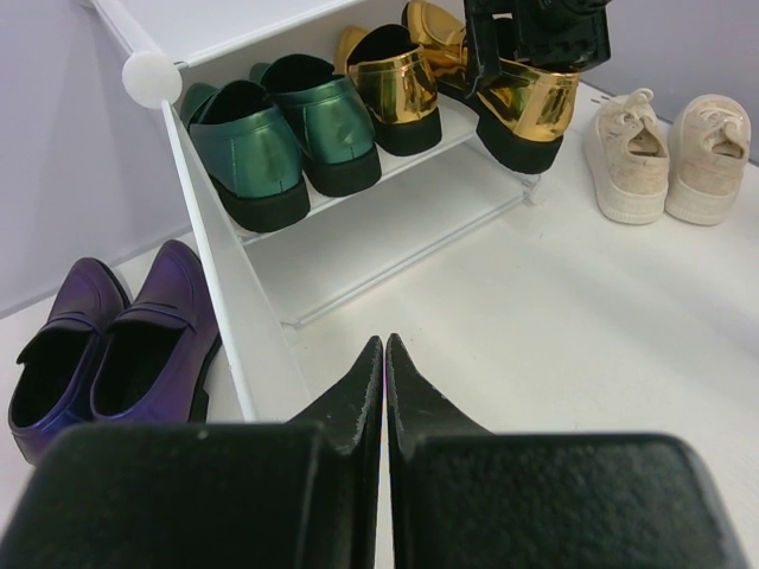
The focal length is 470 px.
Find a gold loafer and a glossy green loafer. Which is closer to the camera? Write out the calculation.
Gold loafer: pixel (388, 70), depth ≈ 47.6 cm
Glossy green loafer: pixel (243, 139), depth ≈ 40.8 cm
Depths: 40.8 < 47.6
Answer: glossy green loafer
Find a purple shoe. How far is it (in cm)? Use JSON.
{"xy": [62, 358], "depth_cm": 48.5}
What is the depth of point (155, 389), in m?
0.430
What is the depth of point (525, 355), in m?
0.514
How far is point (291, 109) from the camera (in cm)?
44.1
